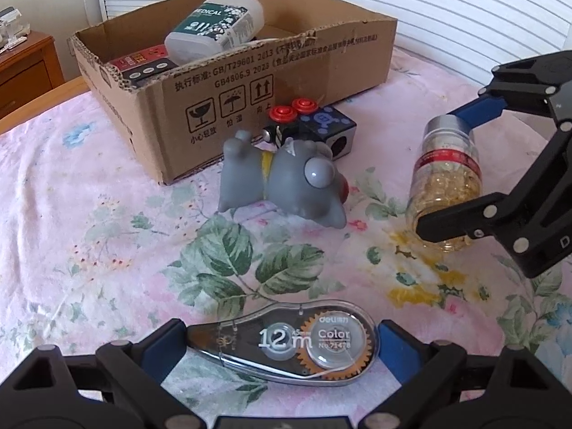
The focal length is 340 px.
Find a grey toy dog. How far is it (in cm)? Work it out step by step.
Position in the image: (297, 177)
Opposite edges: (222, 169), (348, 187)
Size in the image = sqrt((348 - 222)**2 + (187 - 169)**2) = 127 px
Real size ~ 7.1 cm
Depth = focal length * real size / size in the image = 340 * 7.1 / 127 = 19.0 cm
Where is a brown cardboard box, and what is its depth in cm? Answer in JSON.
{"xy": [330, 50], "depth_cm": 22.9}
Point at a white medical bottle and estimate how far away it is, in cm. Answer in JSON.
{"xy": [226, 21], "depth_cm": 25.5}
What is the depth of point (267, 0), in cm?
36.2
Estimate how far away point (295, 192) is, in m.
0.177
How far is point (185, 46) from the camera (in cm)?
25.8
